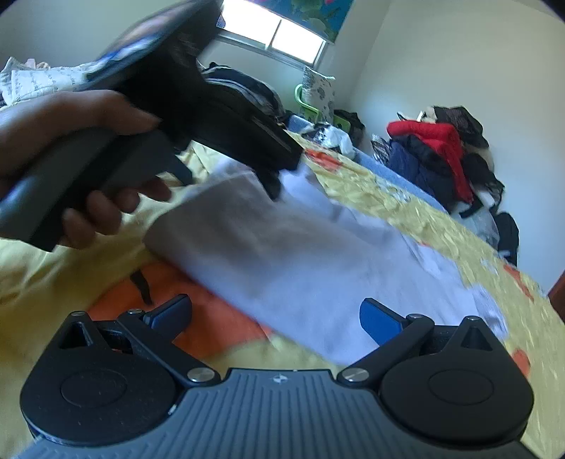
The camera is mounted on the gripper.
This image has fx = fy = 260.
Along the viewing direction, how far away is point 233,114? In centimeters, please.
14.9 centimeters.
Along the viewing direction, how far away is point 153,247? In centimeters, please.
15.6 centimeters.
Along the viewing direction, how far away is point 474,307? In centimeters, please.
21.3 centimeters.
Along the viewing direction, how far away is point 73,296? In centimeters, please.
11.0 centimeters.
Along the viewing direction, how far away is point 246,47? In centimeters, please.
166.9 centimeters.
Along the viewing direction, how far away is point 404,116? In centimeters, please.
163.9 centimeters.
